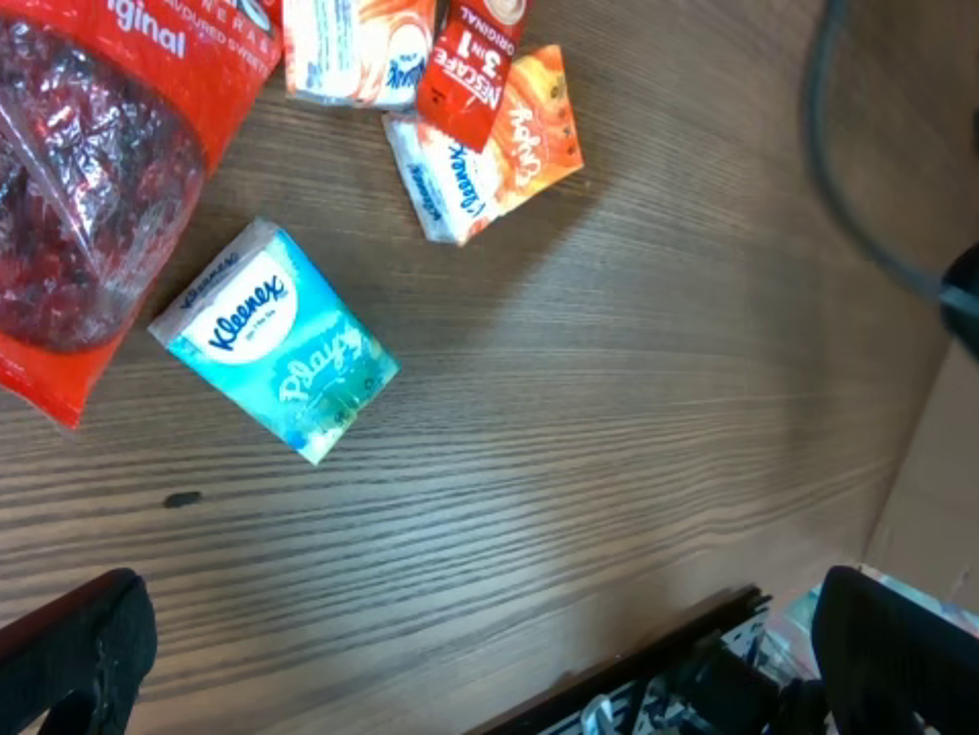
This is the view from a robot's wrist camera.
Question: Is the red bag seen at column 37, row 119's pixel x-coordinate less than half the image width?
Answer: yes

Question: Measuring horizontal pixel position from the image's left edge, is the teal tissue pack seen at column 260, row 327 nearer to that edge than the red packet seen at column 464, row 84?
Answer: yes

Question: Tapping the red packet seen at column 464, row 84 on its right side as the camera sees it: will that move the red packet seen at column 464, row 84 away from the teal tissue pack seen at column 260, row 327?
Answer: no

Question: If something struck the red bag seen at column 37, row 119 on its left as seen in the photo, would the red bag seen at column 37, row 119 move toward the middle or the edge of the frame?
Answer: the middle

